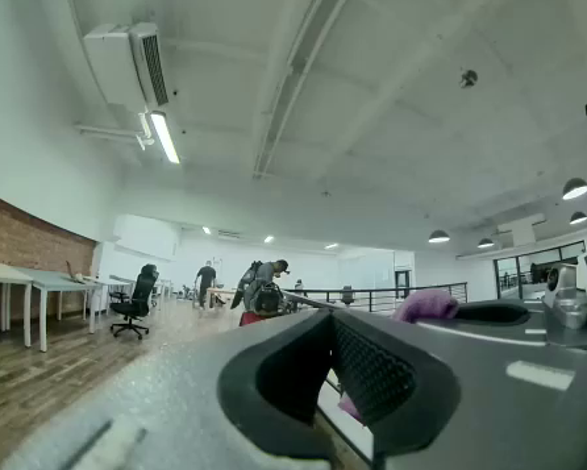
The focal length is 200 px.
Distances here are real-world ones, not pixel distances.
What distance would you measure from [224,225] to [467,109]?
4.874 metres

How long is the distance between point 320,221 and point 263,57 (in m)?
3.480

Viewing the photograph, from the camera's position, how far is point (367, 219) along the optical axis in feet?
16.147

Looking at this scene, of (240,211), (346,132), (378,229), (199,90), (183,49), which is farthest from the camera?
(378,229)

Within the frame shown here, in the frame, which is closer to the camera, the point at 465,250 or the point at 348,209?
the point at 348,209

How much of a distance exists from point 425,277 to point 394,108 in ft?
18.243

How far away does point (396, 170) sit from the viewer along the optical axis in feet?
12.437

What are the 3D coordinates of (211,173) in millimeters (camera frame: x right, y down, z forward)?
(-1801, -1294, 4086)

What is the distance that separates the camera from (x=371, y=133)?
289.7cm

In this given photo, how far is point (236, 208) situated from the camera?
4176 millimetres

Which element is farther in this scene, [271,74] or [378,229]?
[378,229]

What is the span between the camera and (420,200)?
4.850 m

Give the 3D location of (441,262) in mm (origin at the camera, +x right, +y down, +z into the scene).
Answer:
(5202, 1119, 5903)

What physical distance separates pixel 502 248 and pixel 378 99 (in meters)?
7.006

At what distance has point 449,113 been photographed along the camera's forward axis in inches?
83.26

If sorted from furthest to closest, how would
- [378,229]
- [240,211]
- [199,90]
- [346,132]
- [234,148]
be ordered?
[378,229] → [240,211] → [234,148] → [346,132] → [199,90]

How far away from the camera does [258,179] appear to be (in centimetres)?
431.7

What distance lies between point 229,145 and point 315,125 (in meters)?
1.598

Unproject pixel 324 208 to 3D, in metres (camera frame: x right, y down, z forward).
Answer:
(0.730, -0.625, 4.642)

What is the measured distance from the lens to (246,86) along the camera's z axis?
7.061 feet

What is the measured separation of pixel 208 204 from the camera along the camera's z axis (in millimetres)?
4044

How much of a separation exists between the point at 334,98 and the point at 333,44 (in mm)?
783

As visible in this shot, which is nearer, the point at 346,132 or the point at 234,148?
the point at 346,132
